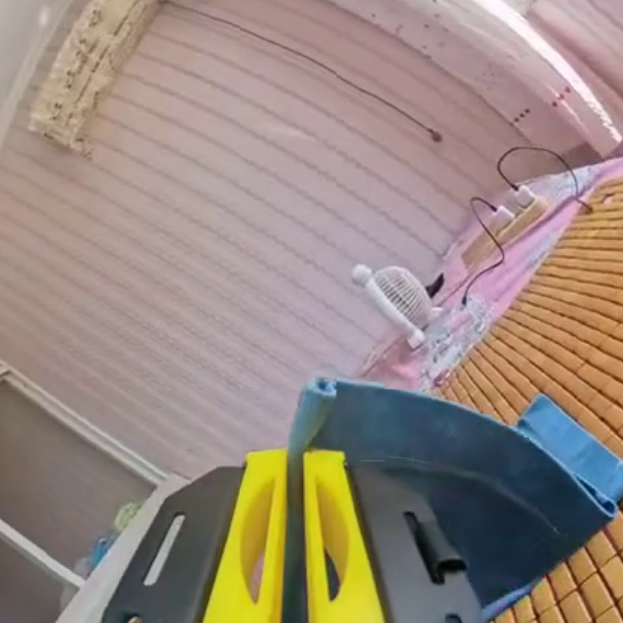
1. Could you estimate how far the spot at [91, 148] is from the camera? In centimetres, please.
211.3 centimetres
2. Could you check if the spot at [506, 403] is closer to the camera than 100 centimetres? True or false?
True
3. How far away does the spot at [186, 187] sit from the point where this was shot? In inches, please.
82.8 inches
